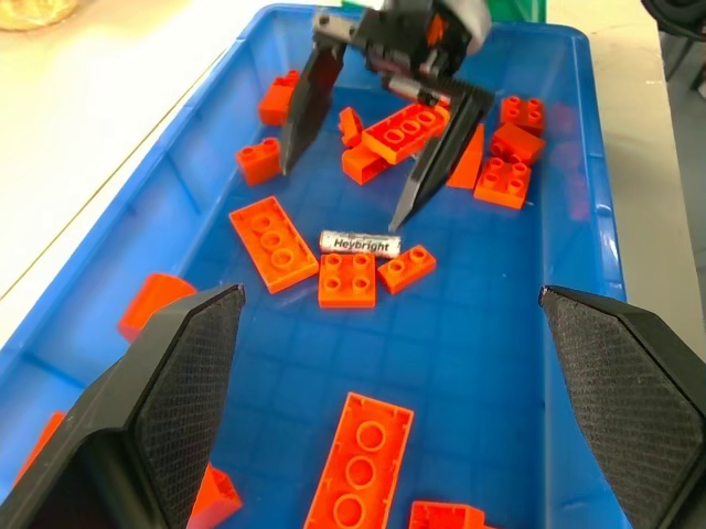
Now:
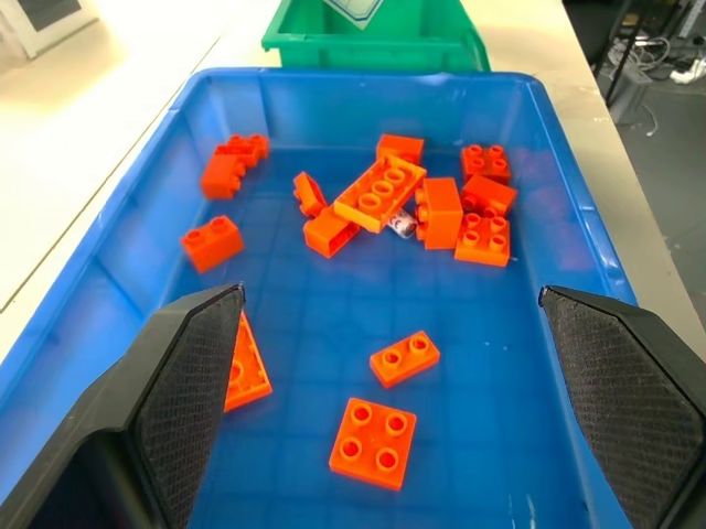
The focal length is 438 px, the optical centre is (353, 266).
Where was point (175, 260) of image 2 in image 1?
[231, 170]
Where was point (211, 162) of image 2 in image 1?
[269, 91]
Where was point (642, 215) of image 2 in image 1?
[669, 178]
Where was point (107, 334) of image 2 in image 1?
[171, 220]
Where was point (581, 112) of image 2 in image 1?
[636, 74]
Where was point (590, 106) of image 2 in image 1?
[648, 68]
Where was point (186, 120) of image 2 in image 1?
[251, 50]
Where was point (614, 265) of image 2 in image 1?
[605, 206]
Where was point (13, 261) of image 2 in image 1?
[100, 161]
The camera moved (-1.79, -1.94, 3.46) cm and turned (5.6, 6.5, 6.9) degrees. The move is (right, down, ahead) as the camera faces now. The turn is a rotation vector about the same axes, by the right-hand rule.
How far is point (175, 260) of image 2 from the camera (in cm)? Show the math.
In image 1: (231, 170)
Lens distortion: small
With the camera's turn undone = (231, 170) rotated by (-5.6, -6.5, -6.9) degrees = (169, 230)
Shift in y = 230 - 260 = -30 px
Pixels from centre = 230 - 266 = -36 px
Depth = (focal length · move down - pixels from centre · move ahead) / shift = (438 · (-1.94) - (-36) · 3.46) / (-30) = (-849.72 - (-124.56)) / (-30) = -725.16 / (-30) = 24.2 cm
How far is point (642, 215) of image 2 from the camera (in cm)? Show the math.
In image 1: (669, 178)
Lens distortion: small
With the camera's turn undone = (669, 178) rotated by (-5.6, -6.5, -6.9) degrees = (585, 195)
Shift in x = 585 - 642 = -57 px
Pixels from centre = 585 - 353 = 232 px
Depth = (focal length · move right - pixels from centre · move ahead) / shift = (438 · (-1.79) - 232 · 3.46) / (-57) = (-784.02 - 802.72) / (-57) = -1586.74 / (-57) = 27.8 cm
